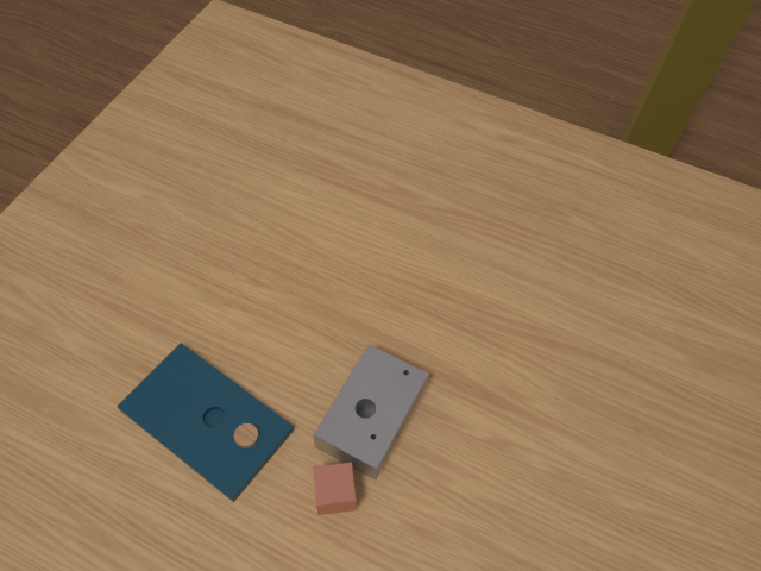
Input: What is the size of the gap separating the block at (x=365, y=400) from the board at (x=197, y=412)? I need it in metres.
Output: About 0.026 m
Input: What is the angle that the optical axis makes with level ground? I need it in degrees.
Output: About 58°
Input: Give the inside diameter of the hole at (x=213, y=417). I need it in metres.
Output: About 0.021 m
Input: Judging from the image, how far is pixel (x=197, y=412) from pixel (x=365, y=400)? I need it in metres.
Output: About 0.160 m
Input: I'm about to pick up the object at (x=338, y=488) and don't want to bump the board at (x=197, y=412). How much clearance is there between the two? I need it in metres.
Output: About 0.045 m
